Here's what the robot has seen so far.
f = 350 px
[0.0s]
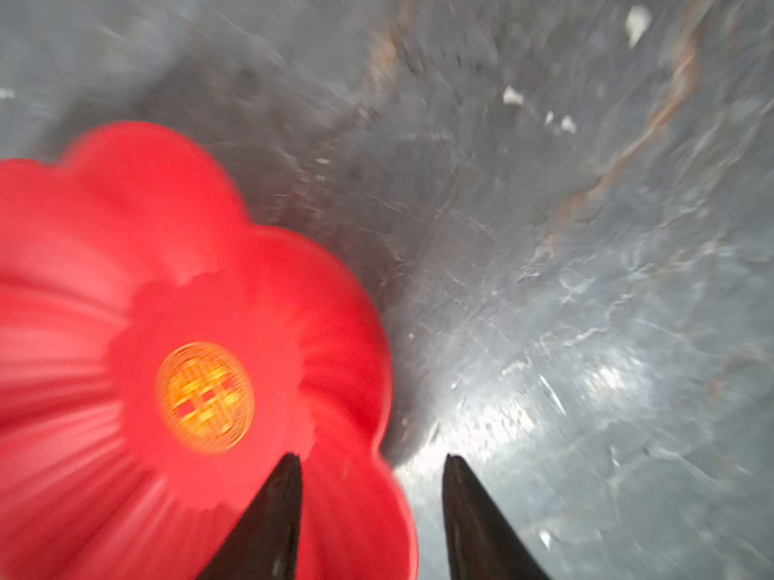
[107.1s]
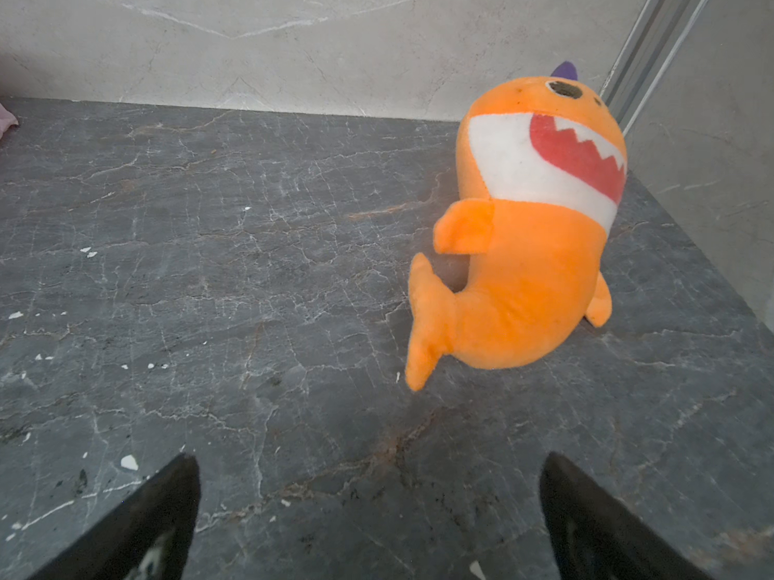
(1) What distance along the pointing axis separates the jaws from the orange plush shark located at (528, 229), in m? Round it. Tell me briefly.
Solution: Roughly 0.12 m.
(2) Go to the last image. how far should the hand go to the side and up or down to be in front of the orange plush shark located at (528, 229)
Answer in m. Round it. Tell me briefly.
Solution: About 0.09 m right and 0.02 m up.
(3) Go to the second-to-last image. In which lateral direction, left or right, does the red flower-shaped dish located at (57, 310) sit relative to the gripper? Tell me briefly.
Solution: Left, judging by the image.
